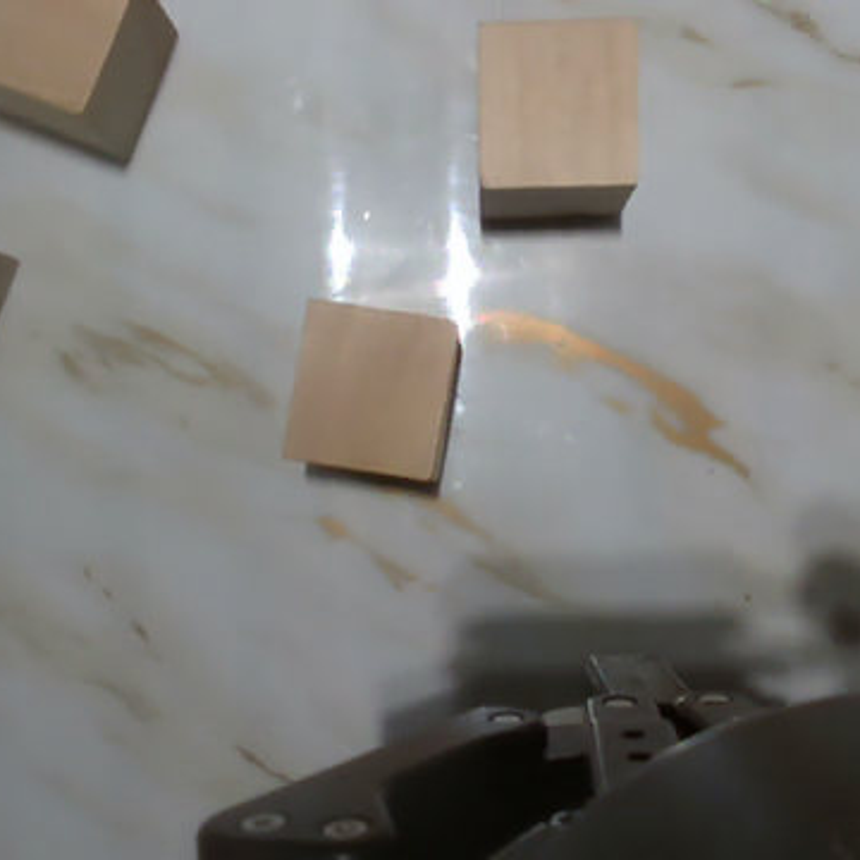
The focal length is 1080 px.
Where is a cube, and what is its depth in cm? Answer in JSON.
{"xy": [58, 58], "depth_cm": 33.2}
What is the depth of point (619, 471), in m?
0.376
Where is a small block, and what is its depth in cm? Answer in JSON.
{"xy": [376, 369], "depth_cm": 32.9}
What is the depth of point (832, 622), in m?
0.375
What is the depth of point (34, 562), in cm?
38.0
